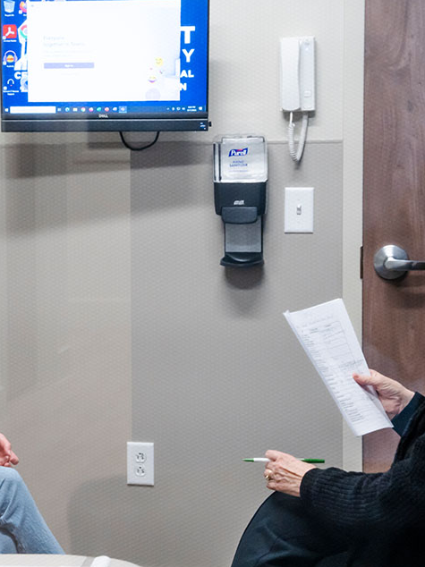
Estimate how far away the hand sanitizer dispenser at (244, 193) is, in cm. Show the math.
Opposite edges: (240, 136), (240, 267)
Real span across the view: about 31.7 cm
Span in pixels = 267 - 136 = 131 px
Focal length: about 880 px
Depth = focal length * real span / span in pixels = 880 * 31.7 / 131 = 212.9 cm
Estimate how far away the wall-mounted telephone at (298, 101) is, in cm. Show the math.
Opposite edges: (298, 37), (298, 166)
Real span across the view: about 30.6 cm
Span in pixels = 166 - 37 = 129 px
Depth = focal length * real span / span in pixels = 880 * 30.6 / 129 = 208.7 cm
